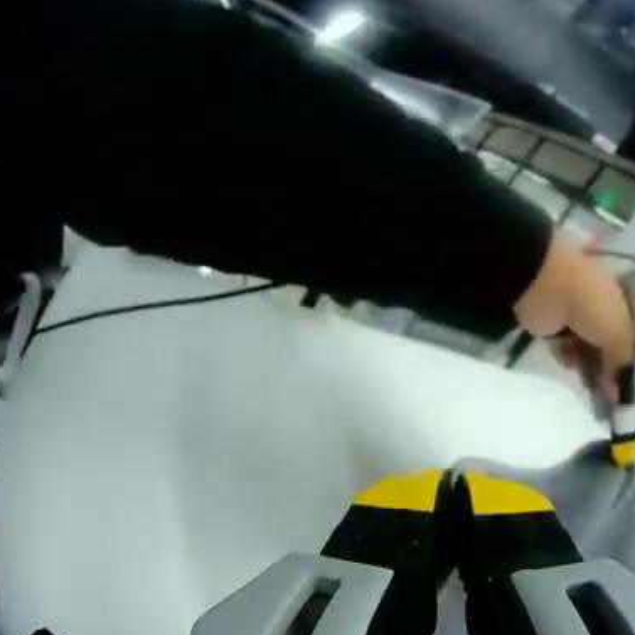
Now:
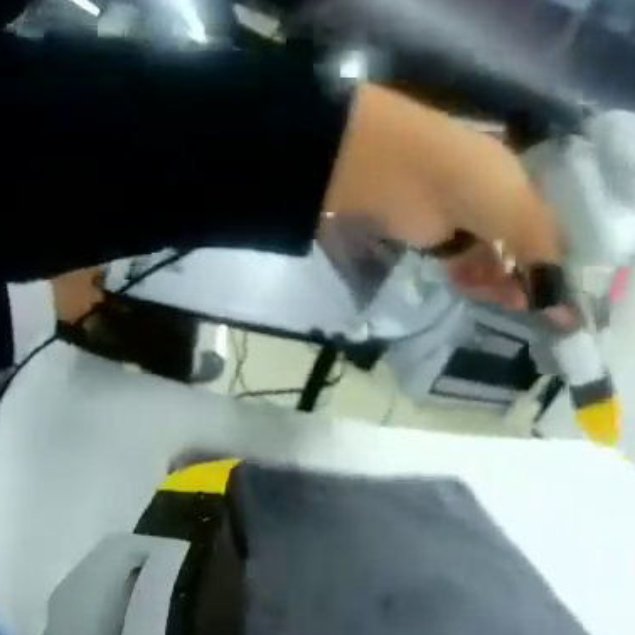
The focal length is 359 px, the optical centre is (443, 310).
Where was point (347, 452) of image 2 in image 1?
[342, 341]
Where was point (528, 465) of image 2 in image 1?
[485, 382]
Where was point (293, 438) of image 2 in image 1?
[302, 325]
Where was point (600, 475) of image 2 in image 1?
[549, 407]
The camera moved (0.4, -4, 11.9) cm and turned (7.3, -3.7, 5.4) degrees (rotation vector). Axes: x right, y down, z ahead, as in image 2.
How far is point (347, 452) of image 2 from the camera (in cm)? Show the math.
Match in image 1: (342, 341)
Lens distortion: too large to triangulate
Depth ≈ 36.5 cm
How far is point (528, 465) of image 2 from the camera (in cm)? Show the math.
Match in image 1: (485, 382)
Lens distortion: too large to triangulate
Depth ≈ 54.7 cm
